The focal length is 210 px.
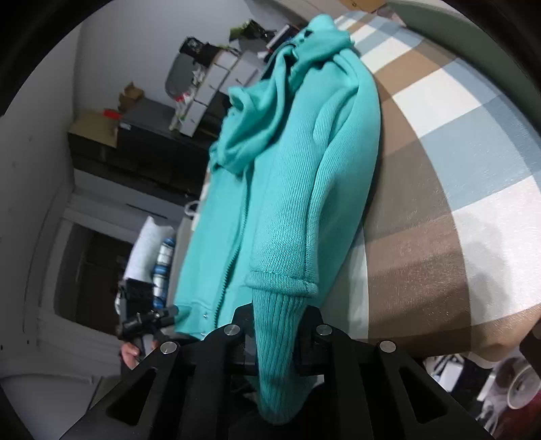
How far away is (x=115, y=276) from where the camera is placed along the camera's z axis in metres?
3.380

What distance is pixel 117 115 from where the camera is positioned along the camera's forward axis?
154.9cm

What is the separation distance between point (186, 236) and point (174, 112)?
1.980 m

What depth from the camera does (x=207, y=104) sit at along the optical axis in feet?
4.600

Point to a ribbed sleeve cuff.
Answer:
(277, 355)

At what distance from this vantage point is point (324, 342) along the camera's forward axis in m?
0.075

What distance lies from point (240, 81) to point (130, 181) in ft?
6.768

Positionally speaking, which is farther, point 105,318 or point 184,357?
point 105,318

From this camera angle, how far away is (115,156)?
1867 mm

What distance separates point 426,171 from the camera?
104 mm

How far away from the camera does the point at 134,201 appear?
8.529ft

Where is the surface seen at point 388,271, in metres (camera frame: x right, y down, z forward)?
(0.070, 0.023, 0.113)

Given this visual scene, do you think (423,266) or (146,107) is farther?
(146,107)

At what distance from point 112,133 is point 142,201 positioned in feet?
3.818

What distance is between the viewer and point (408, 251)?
0.106 meters

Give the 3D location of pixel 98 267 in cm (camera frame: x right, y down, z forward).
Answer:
(-366.9, 68.7, 315.2)

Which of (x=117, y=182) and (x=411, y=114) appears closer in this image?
(x=411, y=114)

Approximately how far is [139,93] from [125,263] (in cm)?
339.8
